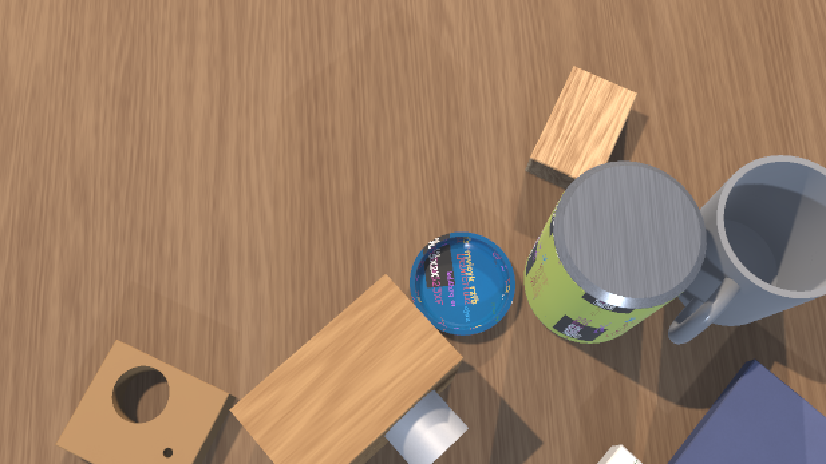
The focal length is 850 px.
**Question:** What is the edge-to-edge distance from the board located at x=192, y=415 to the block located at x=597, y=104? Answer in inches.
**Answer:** About 8.6 inches

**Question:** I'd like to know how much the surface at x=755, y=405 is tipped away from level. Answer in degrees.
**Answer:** About 0°

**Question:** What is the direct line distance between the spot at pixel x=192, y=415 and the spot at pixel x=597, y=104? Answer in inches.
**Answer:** About 11.7 inches

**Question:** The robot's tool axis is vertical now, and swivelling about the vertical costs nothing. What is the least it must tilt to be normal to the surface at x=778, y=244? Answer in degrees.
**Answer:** About 88°

